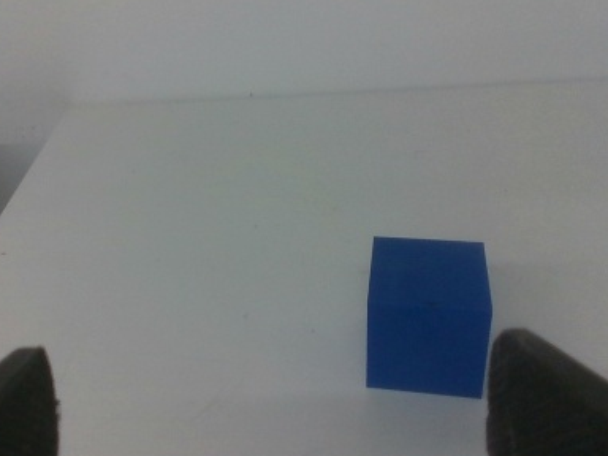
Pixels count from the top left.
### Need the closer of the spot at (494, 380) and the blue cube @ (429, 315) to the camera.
the spot at (494, 380)

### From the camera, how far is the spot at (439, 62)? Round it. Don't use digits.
sixty-two centimetres

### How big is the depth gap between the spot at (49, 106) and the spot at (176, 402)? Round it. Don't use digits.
thirty centimetres

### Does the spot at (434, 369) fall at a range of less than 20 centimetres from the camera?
no

